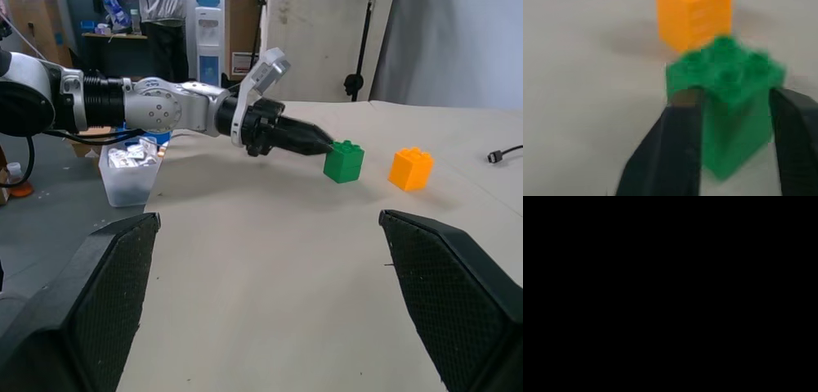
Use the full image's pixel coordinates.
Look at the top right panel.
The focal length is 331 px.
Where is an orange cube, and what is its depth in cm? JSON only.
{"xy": [693, 10], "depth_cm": 17.4}
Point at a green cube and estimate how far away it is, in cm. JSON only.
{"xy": [727, 101], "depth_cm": 10.5}
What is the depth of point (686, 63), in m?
0.120
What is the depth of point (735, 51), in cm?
12.7
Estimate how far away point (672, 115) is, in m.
0.075
